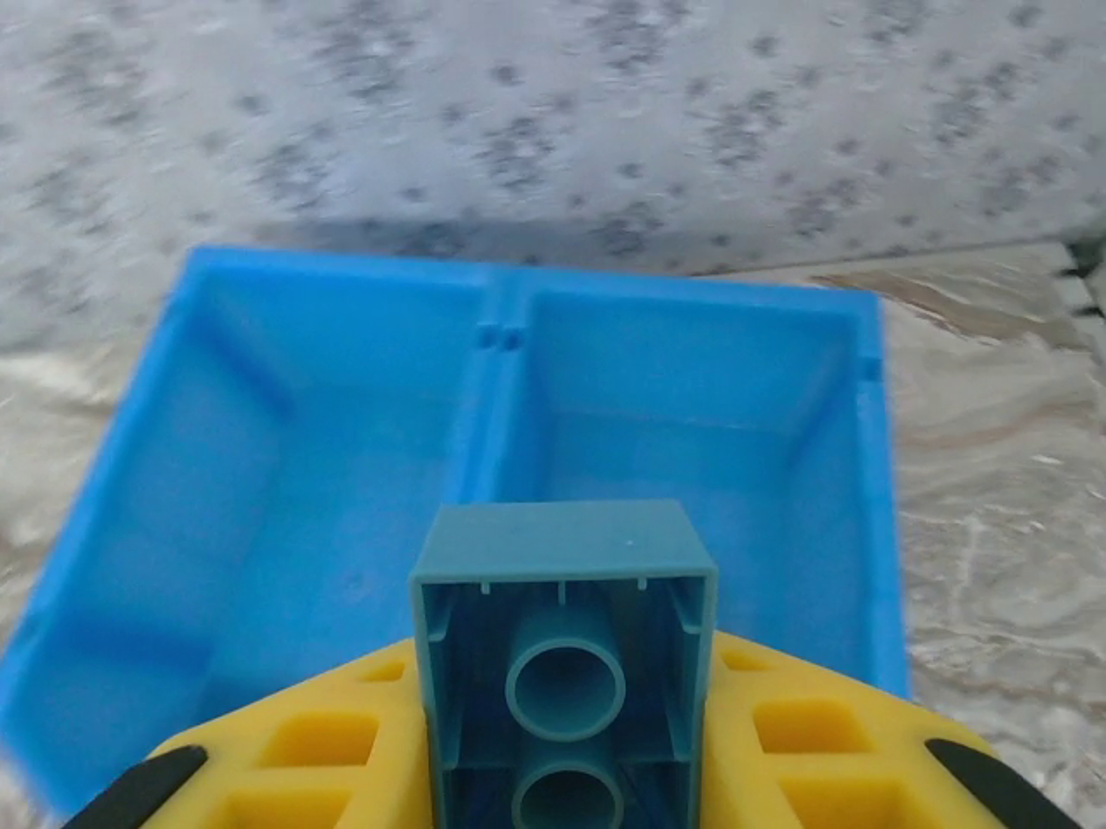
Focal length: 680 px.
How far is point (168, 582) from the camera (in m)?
0.300
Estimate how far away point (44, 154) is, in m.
0.315
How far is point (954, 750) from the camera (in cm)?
6.0
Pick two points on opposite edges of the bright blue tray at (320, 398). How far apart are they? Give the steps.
Actual size ≈ 31.3 cm
Opposite edges: (58, 542), (886, 424)
Size in pixels = sqrt((886 - 58)^2 + (542 - 424)^2) = 836 px
